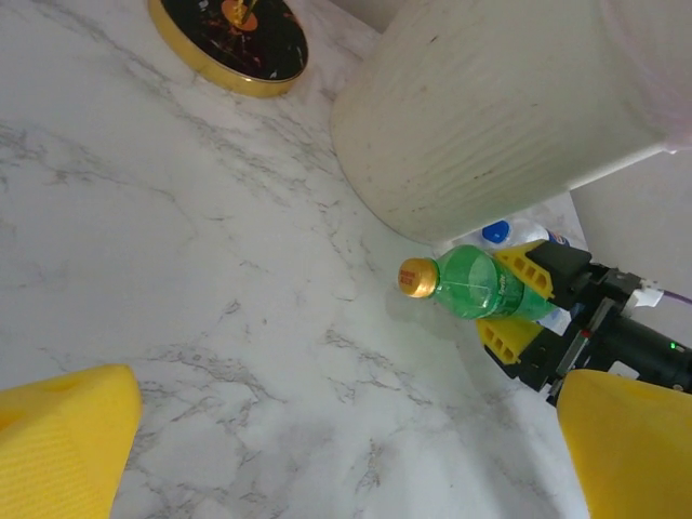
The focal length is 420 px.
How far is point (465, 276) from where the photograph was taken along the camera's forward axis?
0.33 metres

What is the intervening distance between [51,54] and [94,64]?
2.7 cm

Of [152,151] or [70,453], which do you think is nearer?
[70,453]

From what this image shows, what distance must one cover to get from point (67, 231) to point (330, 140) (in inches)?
10.26

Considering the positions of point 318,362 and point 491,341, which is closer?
point 318,362

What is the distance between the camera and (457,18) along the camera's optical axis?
0.30 m

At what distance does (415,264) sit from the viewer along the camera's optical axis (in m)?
0.34

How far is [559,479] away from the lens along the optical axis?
0.45m

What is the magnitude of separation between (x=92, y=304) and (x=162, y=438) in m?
0.09

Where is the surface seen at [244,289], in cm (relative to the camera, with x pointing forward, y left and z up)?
(31.9, 7.5, -2.4)

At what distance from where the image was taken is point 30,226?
0.25m

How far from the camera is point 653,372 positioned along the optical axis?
0.906 feet

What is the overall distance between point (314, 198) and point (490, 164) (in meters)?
0.16

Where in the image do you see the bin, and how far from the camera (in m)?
[487,119], 0.309 m

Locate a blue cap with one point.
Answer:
(496, 230)

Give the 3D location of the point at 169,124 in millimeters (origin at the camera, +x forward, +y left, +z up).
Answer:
(334, 139, 105)

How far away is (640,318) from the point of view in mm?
703

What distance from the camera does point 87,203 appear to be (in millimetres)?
275

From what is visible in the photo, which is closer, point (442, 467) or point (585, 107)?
point (585, 107)
